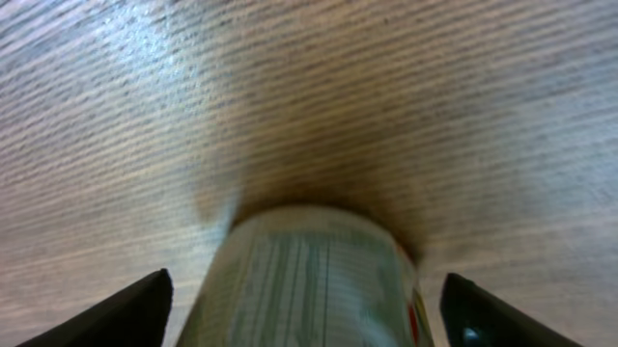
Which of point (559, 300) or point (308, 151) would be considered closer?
point (308, 151)

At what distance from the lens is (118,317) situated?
6.9 centimetres

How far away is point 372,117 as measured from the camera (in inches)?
3.17

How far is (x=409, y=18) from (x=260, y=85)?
0.038 meters

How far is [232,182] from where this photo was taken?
9.6 cm

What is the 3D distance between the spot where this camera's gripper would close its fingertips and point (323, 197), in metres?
0.028

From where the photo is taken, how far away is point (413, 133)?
8.2cm

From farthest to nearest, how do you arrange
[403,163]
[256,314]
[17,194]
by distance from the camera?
1. [17,194]
2. [403,163]
3. [256,314]

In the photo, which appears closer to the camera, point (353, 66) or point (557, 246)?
point (353, 66)

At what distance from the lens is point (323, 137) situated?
85 mm

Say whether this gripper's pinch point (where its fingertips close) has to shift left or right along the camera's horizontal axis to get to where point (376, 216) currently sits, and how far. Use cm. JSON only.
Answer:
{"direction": "right", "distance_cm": 2.2}

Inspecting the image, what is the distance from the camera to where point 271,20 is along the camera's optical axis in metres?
0.070

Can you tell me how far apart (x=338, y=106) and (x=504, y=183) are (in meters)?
0.052

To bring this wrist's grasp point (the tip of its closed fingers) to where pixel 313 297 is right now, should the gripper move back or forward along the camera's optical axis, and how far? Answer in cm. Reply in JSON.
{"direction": "back", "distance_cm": 2.8}

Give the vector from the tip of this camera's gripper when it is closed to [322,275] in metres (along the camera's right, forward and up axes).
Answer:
(0.004, -0.023, 0.011)

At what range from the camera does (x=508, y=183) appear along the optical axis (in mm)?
88

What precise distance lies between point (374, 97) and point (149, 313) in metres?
0.081

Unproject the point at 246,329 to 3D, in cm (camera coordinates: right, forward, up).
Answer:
(-1.2, 6.3, -3.2)

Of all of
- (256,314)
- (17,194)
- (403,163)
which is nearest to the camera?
(256,314)

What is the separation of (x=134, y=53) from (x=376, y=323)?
85mm

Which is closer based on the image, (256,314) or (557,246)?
(256,314)

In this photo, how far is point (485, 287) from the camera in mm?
112

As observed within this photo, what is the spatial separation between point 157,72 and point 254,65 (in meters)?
0.025

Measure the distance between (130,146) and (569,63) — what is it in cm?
11.4

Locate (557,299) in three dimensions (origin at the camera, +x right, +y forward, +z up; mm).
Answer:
(91, 112, -46)

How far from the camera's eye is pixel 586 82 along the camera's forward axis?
0.071 metres

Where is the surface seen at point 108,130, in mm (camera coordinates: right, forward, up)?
(-57, 90, 12)
